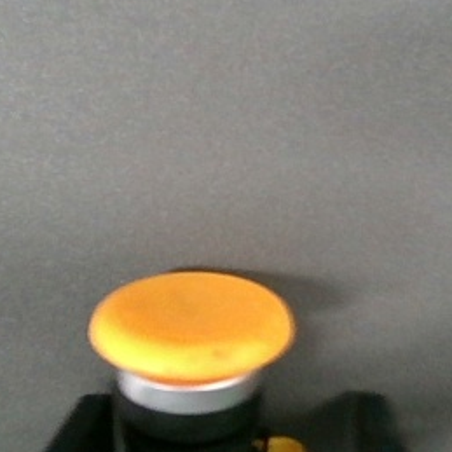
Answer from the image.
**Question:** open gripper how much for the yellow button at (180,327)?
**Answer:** roughly 4.0 centimeters

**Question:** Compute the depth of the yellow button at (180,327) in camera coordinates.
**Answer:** roughly 13.0 centimeters

